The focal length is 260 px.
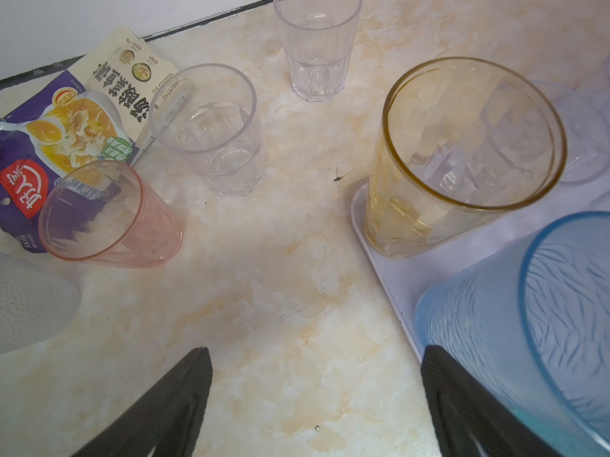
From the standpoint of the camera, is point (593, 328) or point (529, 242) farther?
point (593, 328)

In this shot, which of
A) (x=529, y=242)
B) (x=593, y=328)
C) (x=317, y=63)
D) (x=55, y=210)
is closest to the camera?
(x=529, y=242)

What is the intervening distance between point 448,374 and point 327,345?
0.15 meters

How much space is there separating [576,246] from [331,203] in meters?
0.18

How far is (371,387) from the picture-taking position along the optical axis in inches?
8.30

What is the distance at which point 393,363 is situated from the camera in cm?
21.5

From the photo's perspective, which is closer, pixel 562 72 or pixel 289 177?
pixel 289 177

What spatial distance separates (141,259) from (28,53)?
0.38 m

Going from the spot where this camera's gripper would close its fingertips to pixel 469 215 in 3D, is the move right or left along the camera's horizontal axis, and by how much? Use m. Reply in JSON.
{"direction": "right", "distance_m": 0.068}

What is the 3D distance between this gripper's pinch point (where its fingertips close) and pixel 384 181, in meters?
0.09

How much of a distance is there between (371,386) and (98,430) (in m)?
0.22

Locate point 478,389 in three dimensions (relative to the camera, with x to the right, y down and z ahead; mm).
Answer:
(48, 42, 71)

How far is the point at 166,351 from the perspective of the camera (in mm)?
230

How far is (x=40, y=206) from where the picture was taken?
0.28 meters

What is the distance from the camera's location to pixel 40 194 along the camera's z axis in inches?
11.02

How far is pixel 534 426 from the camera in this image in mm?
117

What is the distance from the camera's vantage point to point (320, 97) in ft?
0.98

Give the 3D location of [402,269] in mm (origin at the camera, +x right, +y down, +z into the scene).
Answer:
(91, 34, 235)

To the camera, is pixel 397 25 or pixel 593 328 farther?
pixel 397 25

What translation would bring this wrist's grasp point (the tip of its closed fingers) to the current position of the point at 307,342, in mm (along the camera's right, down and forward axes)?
(0, 45, 128)

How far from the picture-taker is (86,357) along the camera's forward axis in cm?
23.3

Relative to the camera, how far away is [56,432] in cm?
21.7

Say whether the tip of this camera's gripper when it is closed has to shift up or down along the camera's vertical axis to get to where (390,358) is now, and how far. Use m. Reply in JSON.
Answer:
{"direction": "down", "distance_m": 0.054}

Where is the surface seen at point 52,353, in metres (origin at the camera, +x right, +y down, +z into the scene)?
(-0.218, 0.101, 0.236)

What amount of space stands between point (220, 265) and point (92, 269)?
126mm

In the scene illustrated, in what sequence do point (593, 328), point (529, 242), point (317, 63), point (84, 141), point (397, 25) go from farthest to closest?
1. point (397, 25)
2. point (84, 141)
3. point (317, 63)
4. point (593, 328)
5. point (529, 242)

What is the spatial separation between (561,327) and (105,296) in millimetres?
354
